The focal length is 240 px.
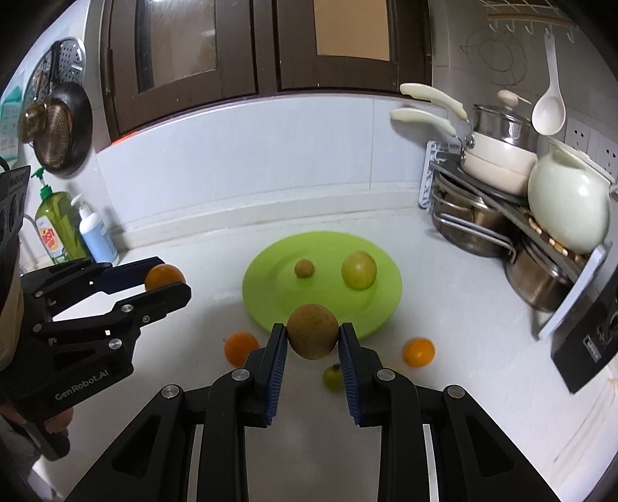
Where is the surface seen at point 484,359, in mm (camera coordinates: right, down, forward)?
(221, 122, 228)

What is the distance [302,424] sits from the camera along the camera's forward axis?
19.9 centimetres

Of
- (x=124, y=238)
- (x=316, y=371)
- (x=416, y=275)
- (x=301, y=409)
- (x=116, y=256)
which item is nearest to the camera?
(x=301, y=409)

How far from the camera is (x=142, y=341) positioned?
0.270 m

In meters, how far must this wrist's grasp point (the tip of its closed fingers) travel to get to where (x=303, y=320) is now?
0.021

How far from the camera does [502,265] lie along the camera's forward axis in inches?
14.10

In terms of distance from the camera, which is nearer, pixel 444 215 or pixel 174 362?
pixel 174 362

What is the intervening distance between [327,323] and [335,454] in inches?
6.49

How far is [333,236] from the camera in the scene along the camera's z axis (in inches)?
16.13

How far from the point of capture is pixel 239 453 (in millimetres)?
43

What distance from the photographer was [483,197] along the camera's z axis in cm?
30.9

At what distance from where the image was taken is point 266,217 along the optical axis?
1.603ft

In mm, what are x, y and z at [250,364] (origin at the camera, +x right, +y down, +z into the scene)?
(-24, 38, 83)

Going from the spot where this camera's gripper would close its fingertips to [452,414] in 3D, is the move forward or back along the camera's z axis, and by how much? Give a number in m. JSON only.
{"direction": "back", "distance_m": 0.078}

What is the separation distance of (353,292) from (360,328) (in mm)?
68

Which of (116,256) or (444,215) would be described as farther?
(116,256)

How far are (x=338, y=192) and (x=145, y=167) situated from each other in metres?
0.421

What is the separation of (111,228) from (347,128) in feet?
1.936

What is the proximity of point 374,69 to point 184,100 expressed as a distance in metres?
0.414

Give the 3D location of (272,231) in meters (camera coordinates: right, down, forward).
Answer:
(-0.080, -0.068, 0.468)

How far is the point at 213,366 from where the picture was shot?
250mm

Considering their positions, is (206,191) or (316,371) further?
(206,191)

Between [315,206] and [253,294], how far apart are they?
10.05 inches

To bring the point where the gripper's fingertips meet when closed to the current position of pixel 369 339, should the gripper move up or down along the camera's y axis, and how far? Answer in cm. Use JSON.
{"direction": "down", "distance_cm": 5.4}

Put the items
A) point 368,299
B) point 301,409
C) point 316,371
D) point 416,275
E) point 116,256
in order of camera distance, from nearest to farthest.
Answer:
point 301,409 < point 316,371 < point 368,299 < point 416,275 < point 116,256

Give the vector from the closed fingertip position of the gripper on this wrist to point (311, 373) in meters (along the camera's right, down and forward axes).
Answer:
(-0.003, 0.084, 0.114)

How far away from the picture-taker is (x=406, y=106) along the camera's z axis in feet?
1.263
